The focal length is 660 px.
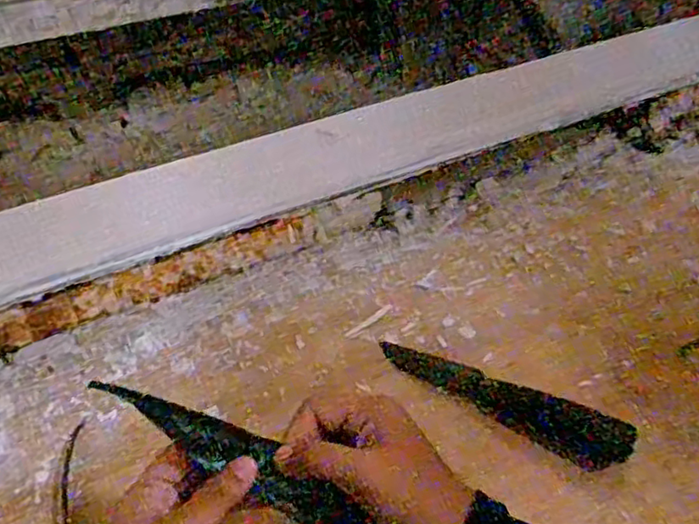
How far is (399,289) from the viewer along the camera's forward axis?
0.59m

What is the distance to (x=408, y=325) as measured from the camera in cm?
56.3

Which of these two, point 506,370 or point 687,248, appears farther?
point 687,248

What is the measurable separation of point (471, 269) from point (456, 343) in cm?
9.5

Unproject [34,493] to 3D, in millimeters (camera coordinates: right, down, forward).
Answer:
(-219, 160, 455)

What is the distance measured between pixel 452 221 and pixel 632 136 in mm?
248

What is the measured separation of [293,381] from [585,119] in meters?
0.46

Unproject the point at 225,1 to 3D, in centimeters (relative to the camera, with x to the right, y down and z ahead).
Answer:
(-25.2, -52.9, 133.0)

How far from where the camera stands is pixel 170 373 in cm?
52.8

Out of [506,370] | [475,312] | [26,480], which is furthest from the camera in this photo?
[475,312]

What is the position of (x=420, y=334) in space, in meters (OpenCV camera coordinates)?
(0.060, 0.061, 0.554)

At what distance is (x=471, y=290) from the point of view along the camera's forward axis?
59.4 cm

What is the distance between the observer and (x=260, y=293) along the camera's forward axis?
23.41 inches

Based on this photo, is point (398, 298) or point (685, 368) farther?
point (398, 298)

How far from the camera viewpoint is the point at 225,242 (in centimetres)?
59.0

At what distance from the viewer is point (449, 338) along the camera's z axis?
550 millimetres

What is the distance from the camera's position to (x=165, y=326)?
0.57m

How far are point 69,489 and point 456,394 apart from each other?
0.29 meters

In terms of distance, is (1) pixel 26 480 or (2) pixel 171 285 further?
(2) pixel 171 285

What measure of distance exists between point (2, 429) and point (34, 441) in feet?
0.10

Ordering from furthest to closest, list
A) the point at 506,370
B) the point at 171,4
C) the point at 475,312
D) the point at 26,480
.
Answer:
1. the point at 171,4
2. the point at 475,312
3. the point at 506,370
4. the point at 26,480

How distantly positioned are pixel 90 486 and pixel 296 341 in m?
0.19

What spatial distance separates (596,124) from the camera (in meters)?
0.74
